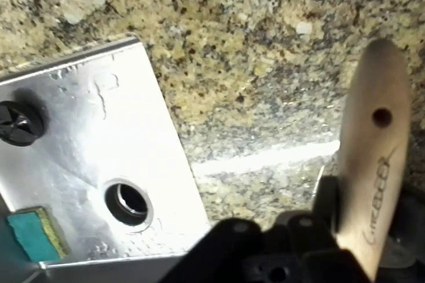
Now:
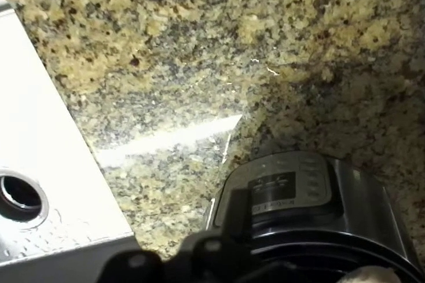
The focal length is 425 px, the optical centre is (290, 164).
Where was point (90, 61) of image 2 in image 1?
[202, 95]
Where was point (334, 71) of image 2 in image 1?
out of view
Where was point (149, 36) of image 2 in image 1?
[255, 77]
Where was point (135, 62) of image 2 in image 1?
[241, 99]
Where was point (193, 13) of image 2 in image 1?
[297, 57]
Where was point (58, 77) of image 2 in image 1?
[173, 108]
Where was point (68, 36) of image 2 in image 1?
[186, 73]
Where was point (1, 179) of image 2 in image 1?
[118, 186]
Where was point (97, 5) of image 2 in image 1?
[213, 47]
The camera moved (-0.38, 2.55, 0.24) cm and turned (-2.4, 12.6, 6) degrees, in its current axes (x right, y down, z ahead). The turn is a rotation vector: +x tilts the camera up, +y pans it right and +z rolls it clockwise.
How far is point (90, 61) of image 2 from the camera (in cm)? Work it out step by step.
In image 1: (202, 95)
Lens distortion: small
Corrected for the turn = (202, 95) rotated by (2.4, -12.6, -6) degrees = (89, 86)
Parallax in y = 86 - 61 = 25 px
Pixels from centre = 86 - 164 = -78 px
Depth = (focal length * move down - pixels from centre * move ahead) / parallax = (425 * 2.55 - (-78) * 0.24) / 25 = (1083.75 - (-18.72)) / 25 = 1102.47 / 25 = 44.1 cm
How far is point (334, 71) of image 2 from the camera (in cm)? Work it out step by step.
In image 1: out of view, so can't triangulate
Depth by eye ~ 44.7 cm
